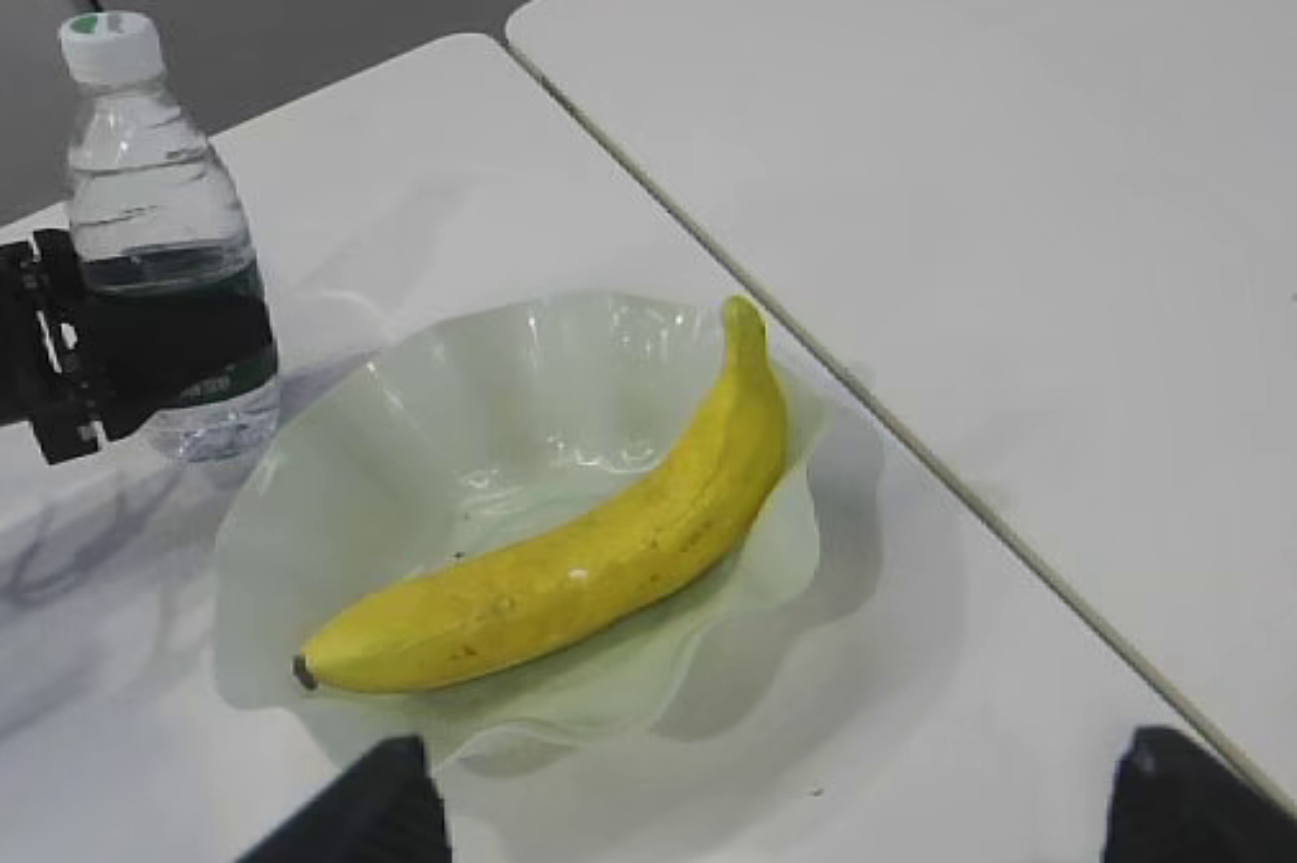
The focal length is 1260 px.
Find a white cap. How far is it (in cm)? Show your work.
Location: (114, 50)
Edge pixels: (105, 13), (117, 87)
Size in the image = sqrt((117 - 105)^2 + (87 - 13)^2) = 75 px
Actual size: about 2.8 cm
Depth = focal length * actual size / size in the image = 1260 * 2.8 / 75 = 47.0 cm
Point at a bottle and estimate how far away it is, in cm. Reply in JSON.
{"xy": [160, 224], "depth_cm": 48.2}
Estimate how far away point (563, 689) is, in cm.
45.7
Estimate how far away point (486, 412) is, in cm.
52.2
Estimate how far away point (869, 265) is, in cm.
59.5
